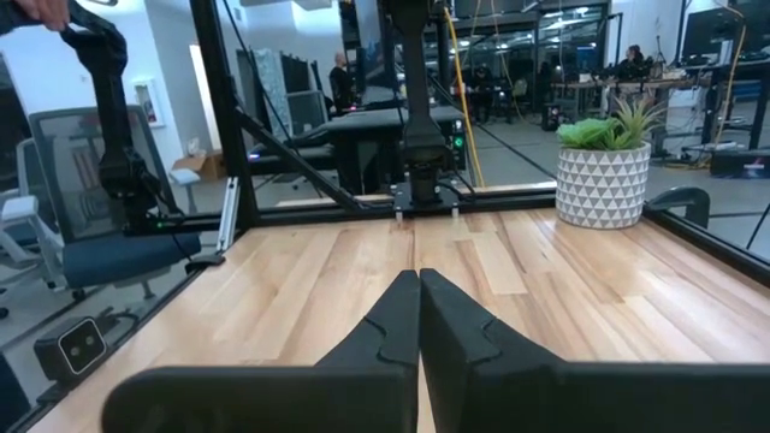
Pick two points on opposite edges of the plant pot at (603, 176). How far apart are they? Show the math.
Real span ≈ 12.0 cm
Opposite edges: (603, 152), (603, 227)
Span in the image = 227 - 152 = 75 px
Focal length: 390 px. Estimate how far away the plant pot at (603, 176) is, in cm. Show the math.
Distance from the camera = focal length × real span / span in the image = 390 × 12.0 / 75 = 62.4 cm
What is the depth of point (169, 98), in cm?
524.2
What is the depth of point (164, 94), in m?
5.159
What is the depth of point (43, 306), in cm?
240.9
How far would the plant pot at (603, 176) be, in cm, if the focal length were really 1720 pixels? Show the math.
Distance from the camera = focal length × real span / span in the image = 1720 × 12.0 / 75 = 275.2 cm
